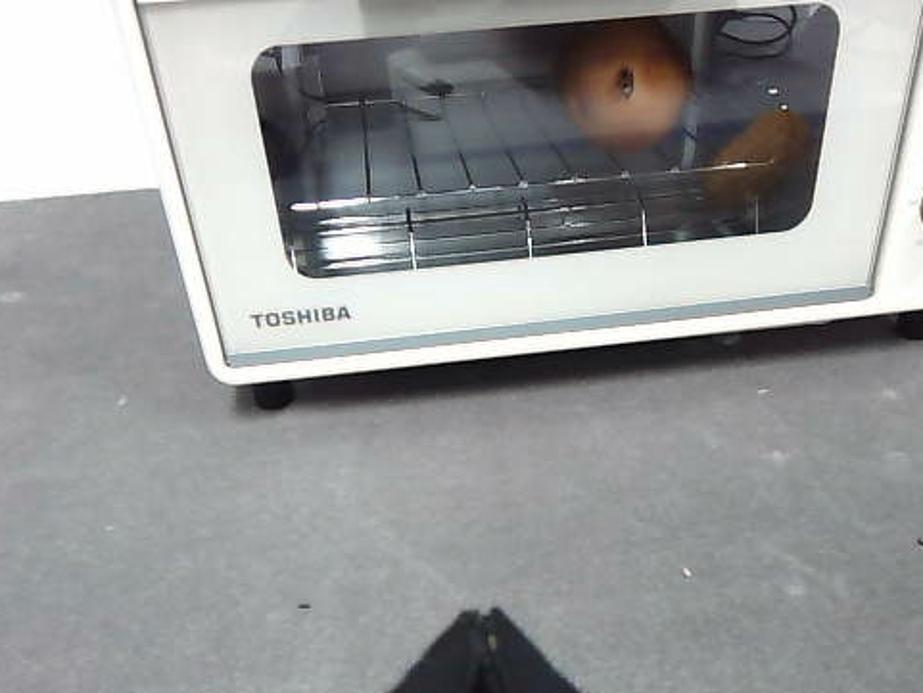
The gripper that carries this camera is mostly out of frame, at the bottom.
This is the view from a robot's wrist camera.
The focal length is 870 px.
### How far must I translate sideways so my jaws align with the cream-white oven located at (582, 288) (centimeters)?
Roughly 4.3 cm to the right for the cream-white oven located at (582, 288).

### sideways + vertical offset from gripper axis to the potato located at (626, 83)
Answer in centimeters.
To line the gripper up with the potato located at (626, 83) in its own frame, it should move 5.6 cm to the right and 9.0 cm up.

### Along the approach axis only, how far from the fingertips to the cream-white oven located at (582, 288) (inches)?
Something like 11.0 in.

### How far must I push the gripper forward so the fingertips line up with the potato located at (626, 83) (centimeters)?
That'd be 26.5 cm.

